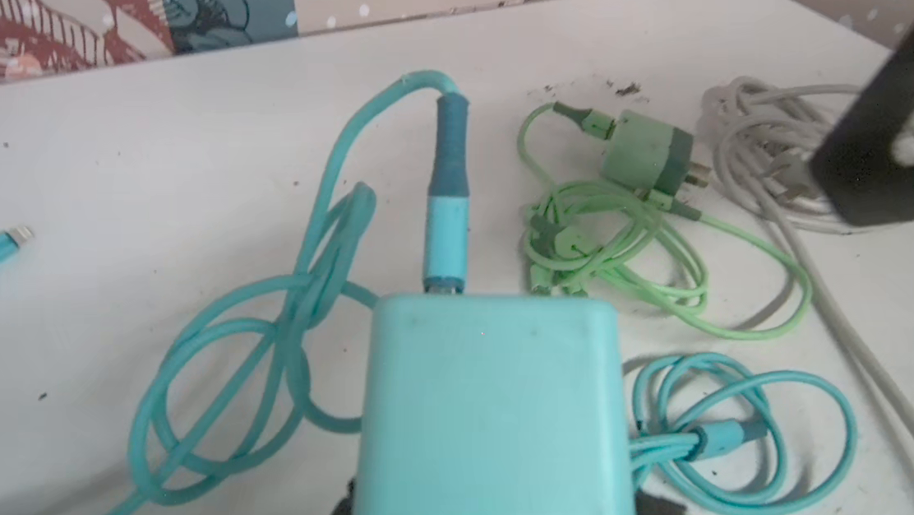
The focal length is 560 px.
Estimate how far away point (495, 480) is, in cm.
7.7
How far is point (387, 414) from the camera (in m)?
0.080
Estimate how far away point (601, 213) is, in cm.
30.4
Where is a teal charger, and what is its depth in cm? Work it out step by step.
Location: (494, 490)
Opposite edges: (358, 472), (630, 472)
Size in pixels = 630 - 358 = 272 px
Actual size ≈ 3.9 cm
Depth = focal length · actual size / size in pixels = 560 · 3.9 / 272 = 8.0 cm
